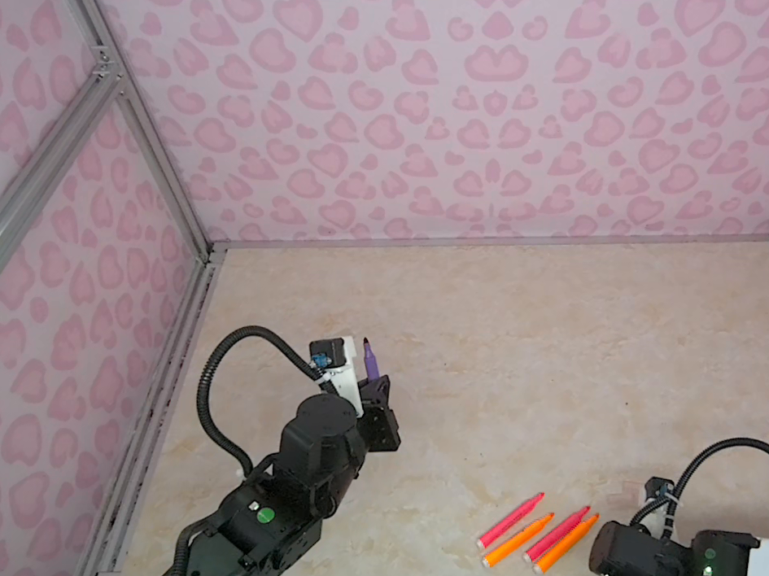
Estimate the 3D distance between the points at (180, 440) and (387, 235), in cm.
54.5
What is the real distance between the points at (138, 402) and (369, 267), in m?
0.471
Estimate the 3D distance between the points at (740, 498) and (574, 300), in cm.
42.6
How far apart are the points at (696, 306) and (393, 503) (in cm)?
64.8
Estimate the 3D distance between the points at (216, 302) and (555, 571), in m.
0.765
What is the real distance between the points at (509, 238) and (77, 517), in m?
0.877
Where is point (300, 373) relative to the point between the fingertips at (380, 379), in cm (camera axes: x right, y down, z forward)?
-6.4, -2.7, -14.5
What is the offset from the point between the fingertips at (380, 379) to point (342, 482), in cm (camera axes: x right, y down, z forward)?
-1.7, 8.2, -16.3
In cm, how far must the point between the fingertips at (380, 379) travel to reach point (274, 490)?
21.7
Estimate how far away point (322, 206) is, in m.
1.197
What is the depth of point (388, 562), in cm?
84.2
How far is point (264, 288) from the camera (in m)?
1.176
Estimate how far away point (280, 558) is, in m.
0.540
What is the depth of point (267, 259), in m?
1.226
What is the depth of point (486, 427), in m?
0.978
